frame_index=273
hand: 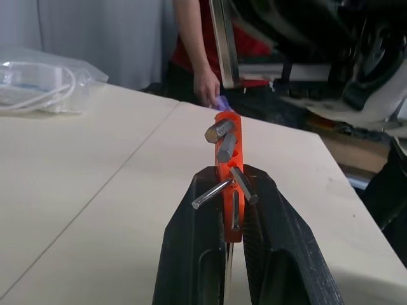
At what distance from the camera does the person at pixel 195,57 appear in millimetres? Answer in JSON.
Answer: {"value_mm": 784}
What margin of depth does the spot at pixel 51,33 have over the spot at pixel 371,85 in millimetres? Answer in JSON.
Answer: {"value_mm": 797}
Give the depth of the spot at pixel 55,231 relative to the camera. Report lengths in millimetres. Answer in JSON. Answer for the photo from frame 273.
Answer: {"value_mm": 248}
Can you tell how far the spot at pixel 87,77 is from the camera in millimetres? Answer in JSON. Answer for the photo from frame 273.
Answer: {"value_mm": 499}
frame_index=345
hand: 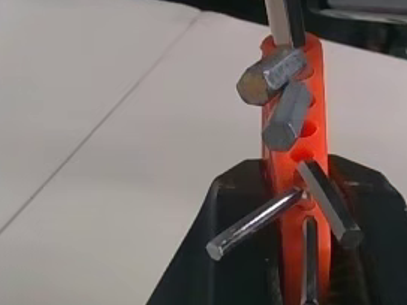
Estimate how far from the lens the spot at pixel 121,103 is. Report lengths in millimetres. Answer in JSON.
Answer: {"value_mm": 457}
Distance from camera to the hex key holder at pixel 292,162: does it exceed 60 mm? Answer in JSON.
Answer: {"value": true}
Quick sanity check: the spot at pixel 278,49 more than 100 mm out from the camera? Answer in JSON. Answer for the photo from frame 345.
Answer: {"value": false}
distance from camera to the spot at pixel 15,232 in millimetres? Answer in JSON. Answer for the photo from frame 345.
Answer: {"value_mm": 314}
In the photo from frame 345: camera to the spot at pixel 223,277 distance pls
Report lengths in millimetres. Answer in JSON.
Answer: {"value_mm": 65}
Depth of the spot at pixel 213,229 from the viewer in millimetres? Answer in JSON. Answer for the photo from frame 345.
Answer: {"value_mm": 73}
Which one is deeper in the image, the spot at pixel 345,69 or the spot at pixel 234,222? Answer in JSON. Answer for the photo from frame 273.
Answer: {"value": "spot at pixel 345,69"}
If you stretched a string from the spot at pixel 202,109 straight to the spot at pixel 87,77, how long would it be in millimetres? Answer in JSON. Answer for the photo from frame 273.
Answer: {"value_mm": 323}
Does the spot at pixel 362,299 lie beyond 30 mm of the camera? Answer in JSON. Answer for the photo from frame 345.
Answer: {"value": true}
